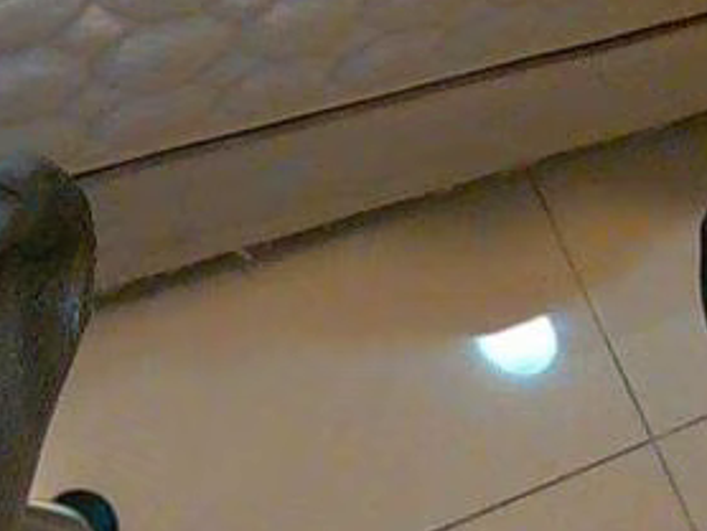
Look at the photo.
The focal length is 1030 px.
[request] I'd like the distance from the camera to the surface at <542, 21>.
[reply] 602 millimeters
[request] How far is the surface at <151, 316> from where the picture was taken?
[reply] 823 millimeters
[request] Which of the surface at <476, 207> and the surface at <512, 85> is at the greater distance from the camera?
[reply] The surface at <476, 207>
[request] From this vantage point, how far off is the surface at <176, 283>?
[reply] 835 millimeters
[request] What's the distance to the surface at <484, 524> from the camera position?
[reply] 841 millimeters
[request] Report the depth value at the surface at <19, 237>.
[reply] 79 millimeters
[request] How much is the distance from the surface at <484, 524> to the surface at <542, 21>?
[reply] 419 millimeters
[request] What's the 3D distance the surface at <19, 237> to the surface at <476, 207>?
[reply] 841 millimeters
